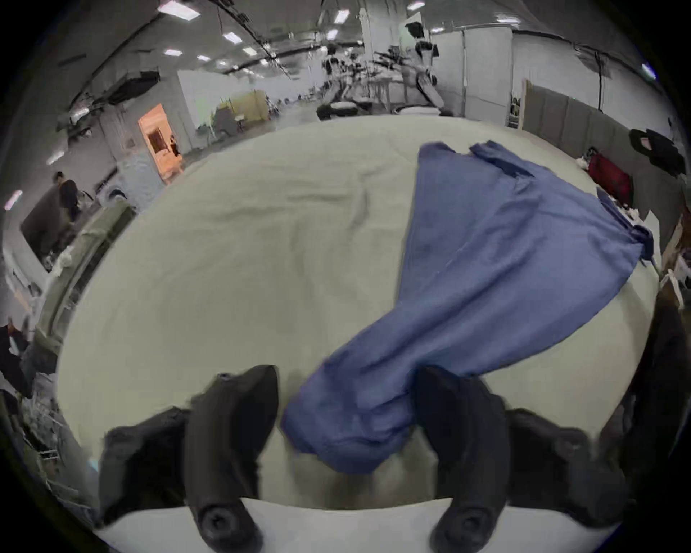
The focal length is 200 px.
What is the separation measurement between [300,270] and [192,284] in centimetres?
12.4

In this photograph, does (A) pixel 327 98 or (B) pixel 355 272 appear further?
(A) pixel 327 98

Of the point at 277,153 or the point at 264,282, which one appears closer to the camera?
the point at 264,282

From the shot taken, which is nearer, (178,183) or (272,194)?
(272,194)

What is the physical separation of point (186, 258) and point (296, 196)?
16.3 cm

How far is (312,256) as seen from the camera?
0.565ft

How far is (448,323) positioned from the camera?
0.11m

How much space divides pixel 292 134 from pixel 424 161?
539mm

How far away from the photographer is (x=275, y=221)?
216 millimetres

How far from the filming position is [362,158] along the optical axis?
312mm

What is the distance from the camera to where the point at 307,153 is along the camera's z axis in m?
0.38

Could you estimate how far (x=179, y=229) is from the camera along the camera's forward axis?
26.3 centimetres

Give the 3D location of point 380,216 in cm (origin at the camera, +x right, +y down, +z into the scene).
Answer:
(3.4, -6.1, 19.7)

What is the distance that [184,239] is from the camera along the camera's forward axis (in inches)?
9.30

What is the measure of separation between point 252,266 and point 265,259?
1.4 centimetres

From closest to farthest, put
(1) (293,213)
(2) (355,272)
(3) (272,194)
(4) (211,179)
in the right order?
1. (2) (355,272)
2. (1) (293,213)
3. (3) (272,194)
4. (4) (211,179)

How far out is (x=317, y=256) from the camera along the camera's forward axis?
171 millimetres

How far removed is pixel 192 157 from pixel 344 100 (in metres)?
4.62

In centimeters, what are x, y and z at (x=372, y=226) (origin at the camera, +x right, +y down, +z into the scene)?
(2.5, -4.8, 18.8)

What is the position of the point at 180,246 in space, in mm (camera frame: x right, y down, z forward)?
(-234, -44, 226)

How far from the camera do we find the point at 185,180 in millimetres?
518

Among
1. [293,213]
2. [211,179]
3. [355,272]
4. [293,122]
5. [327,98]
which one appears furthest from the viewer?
[293,122]
